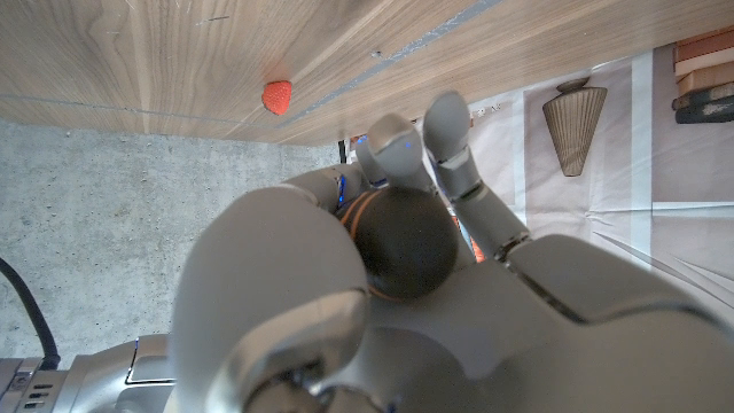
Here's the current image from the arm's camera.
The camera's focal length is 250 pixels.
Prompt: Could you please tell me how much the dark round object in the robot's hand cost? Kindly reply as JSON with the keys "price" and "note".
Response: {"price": null, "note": "The price can't be told from the photo."}

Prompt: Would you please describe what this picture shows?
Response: A grey robotic hand holds a dark, rounded object with orange stripes near a wood-grain surface with a red strawberry-like item on it, while a ribbed, vase-shaped object appears against a pale backdrop.

Prompt: How far into the scene is the small red toy fruit at (278,96), counting from the camera?
Response: 381 millimeters

Prompt: Quick one: the surface at (227,88) or the surface at (75,23), which is farther out from the camera?
Response: the surface at (227,88)

Prompt: Which object, the surface at (657,76) or the surface at (207,182), has more distance to the camera?
Response: the surface at (207,182)

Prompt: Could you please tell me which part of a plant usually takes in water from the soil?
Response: The roots usually take in water from the soil.

